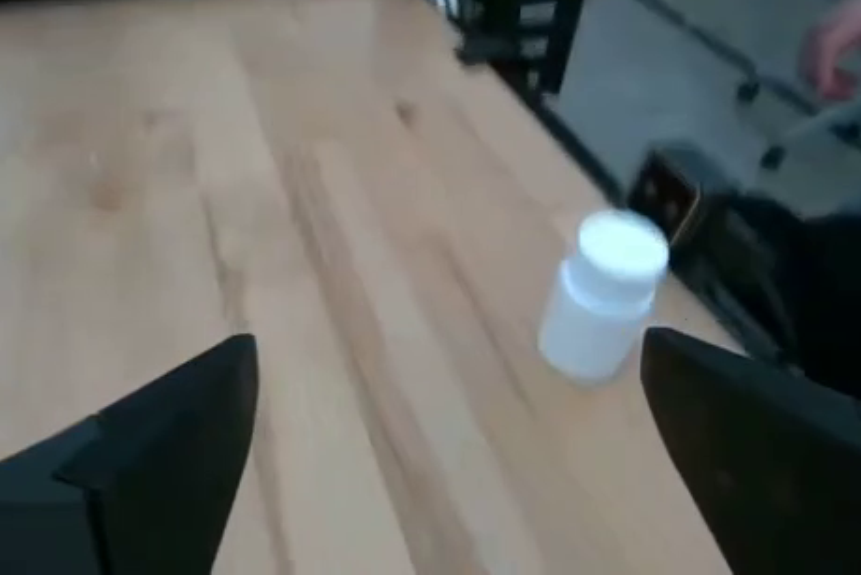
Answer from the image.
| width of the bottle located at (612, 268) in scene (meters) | 0.04 |
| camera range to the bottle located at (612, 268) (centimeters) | 23 |
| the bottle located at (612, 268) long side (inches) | 3 |
